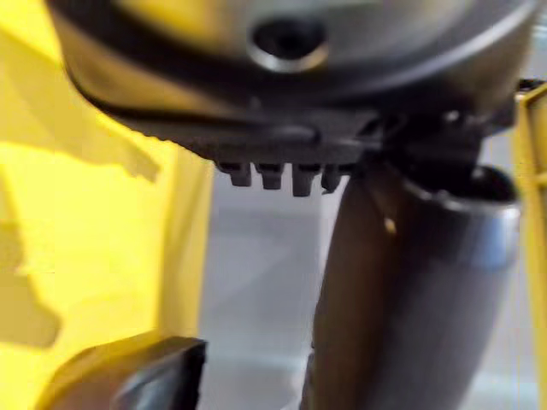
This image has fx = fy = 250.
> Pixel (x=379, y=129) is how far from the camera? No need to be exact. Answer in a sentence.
It's about 51 mm away.
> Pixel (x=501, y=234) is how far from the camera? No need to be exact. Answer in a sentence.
It's about 38 mm away.
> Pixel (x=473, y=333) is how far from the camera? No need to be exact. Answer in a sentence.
It's about 44 mm away.
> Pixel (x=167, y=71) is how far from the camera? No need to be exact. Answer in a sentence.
It's about 42 mm away.
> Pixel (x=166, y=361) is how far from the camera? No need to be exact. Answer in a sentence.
It's about 86 mm away.
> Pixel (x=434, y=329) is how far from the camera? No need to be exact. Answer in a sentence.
It's about 45 mm away.
